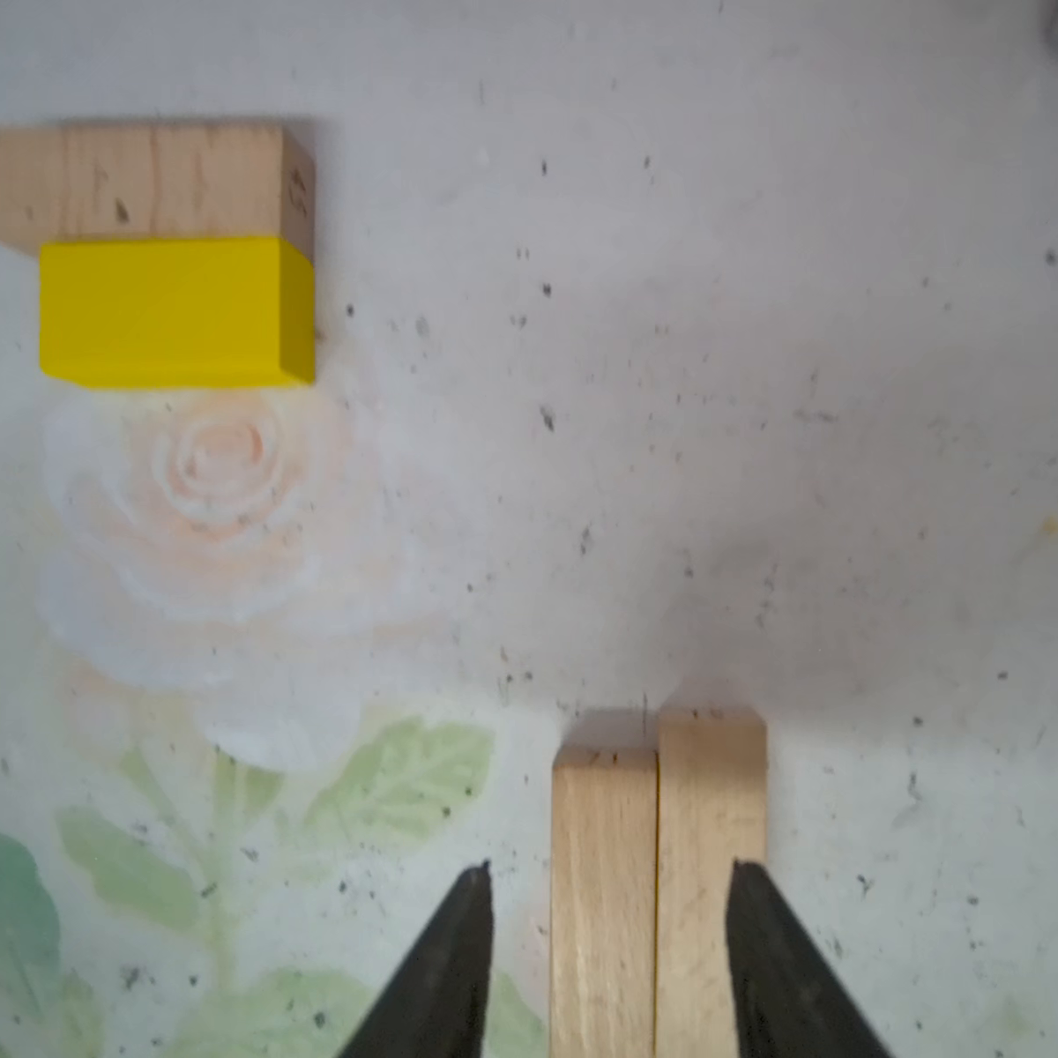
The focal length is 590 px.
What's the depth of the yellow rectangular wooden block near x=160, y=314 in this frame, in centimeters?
Roughly 14.2 cm.
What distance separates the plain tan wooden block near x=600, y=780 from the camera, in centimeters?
Somewhere near 13.8 cm.
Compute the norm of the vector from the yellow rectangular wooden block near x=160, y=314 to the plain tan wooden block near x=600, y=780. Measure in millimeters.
It's about 148 mm.
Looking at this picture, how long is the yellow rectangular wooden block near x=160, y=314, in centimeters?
6.3 cm, roughly.
